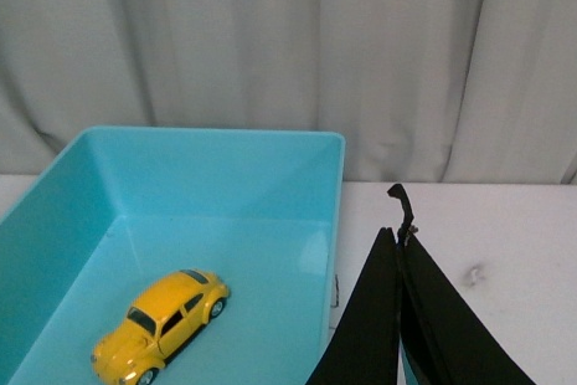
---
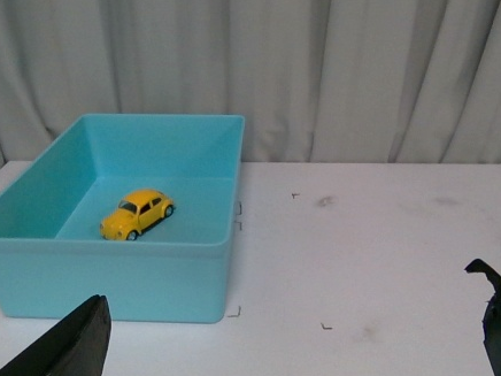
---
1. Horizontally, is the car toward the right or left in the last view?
left
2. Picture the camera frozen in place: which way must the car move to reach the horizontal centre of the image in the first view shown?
right
